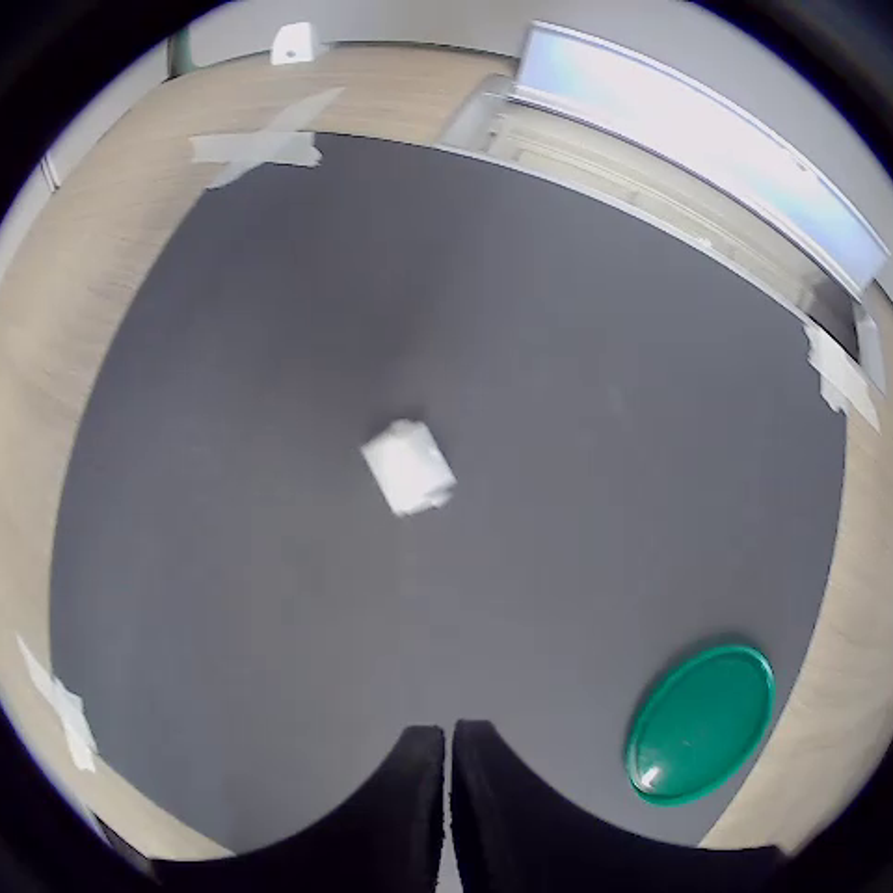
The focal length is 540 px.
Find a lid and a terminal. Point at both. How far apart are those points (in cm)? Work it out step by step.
Lid: at (698, 720), depth ≈ 18.0 cm
Terminal: at (408, 469), depth ≈ 18.4 cm
Offset across the image ≈ 16.9 cm
Depth offset = 18.4 - 18.0 = 0.4 cm
Total distance = √(offset across the image² + depth offset²) = √(16.9² + 0.4²) = 16.9 cm
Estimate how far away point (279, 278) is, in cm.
20.4
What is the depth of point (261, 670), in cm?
17.3
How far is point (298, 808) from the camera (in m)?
0.16
